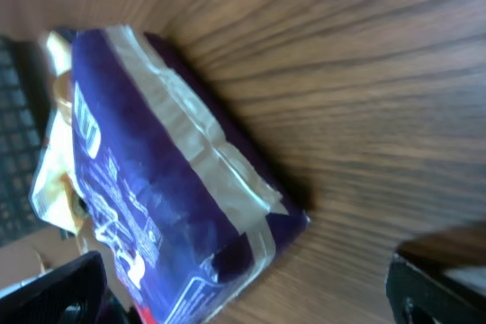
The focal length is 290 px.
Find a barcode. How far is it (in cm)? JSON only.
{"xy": [86, 121], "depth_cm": 12.5}
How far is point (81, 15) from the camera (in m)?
0.250
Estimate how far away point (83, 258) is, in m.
0.085
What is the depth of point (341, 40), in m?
0.087
